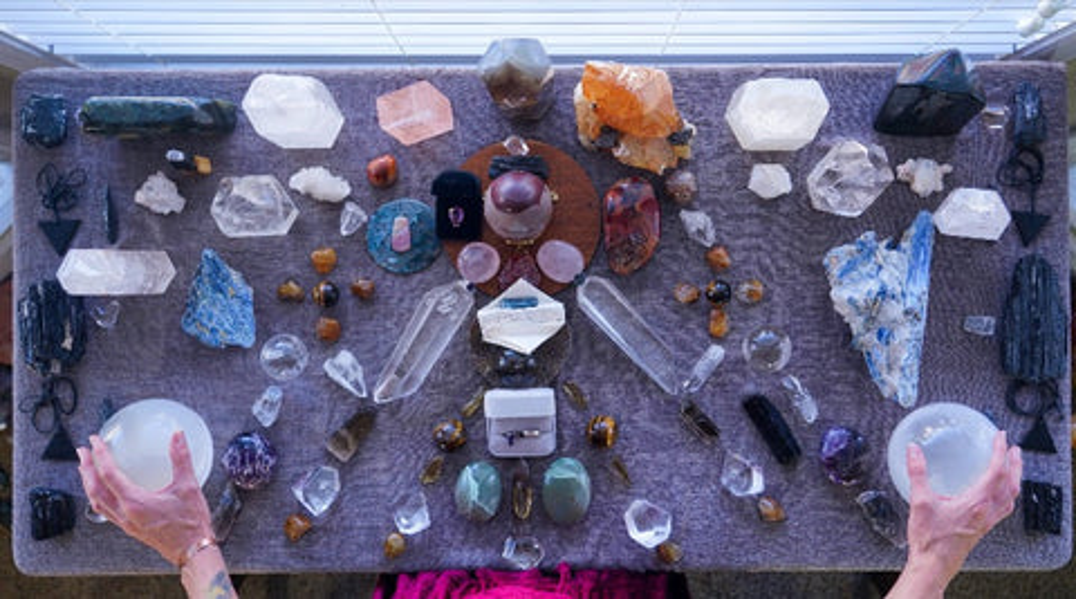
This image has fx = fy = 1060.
How far off is the black obsidian stone at (155, 115) from whoever took this picture? Approximately 1.050 m
how about the spot at (776, 135), is it farther than 2 m from the camera
Write 1 for yes and 0 for no. 0
Estimate, in the real 3D scene, the distance from the pink crystal at (415, 113) to the red stone at (631, 225). Approximately 0.249 m
Range to the round wooden disc? Approximately 1.090 m
Let me know the depth of the pink crystal at (415, 113). Approximately 1.086 m
If you measured straight from the spot at (505, 456) to the raw crystal specimen at (886, 303) with a ruler, what would you get? Approximately 0.414 m
What's the length of the vector from the black obsidian stone at (155, 115) to the round wooden disc at (566, 212)? Approximately 0.420 m
